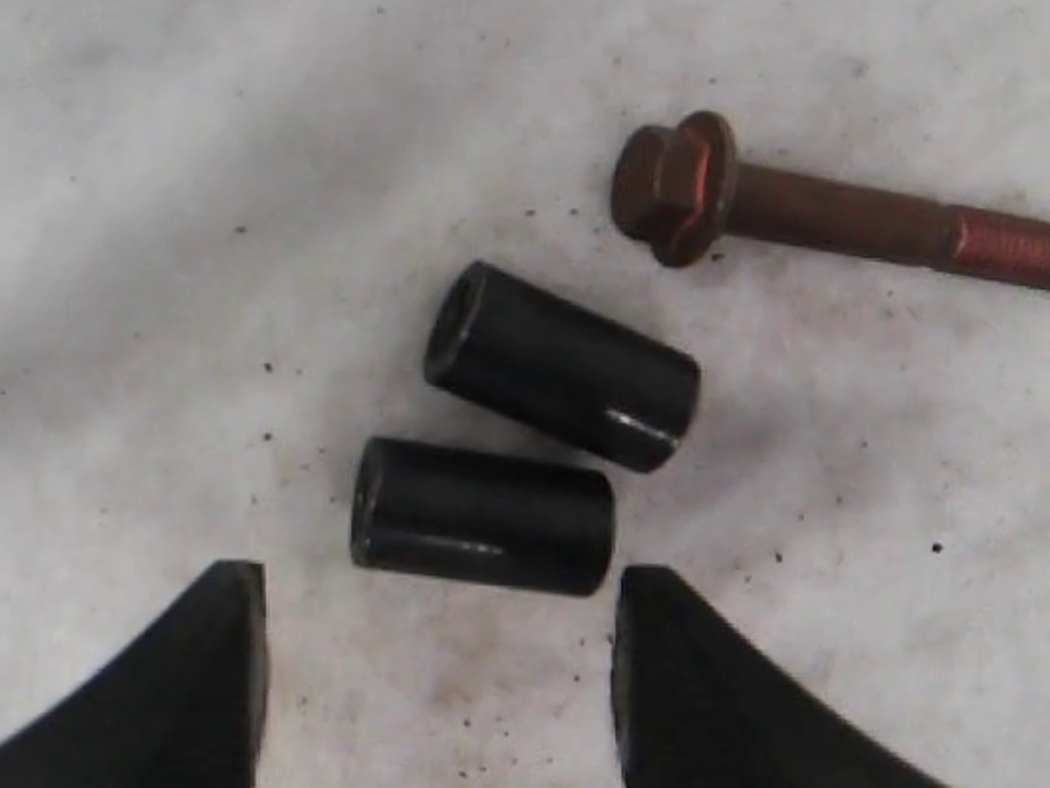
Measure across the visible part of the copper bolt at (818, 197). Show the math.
Actual span ≈ 5.2 cm
Endpoints: (611, 184), (974, 207)
Span in pixels = √((974 - 611)² + (207 - 184)²) = 364 px
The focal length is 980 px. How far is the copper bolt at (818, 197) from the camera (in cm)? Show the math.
Distance = focal length × actual span / span in pixels = 980 × 5.2 / 364 = 14.0 cm
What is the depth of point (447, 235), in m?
0.14
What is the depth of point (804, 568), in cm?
15.3
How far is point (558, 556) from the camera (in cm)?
13.1
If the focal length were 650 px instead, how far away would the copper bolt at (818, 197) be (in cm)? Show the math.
Distance = focal length × actual span / span in pixels = 650 × 5.2 / 364 = 9.3 cm
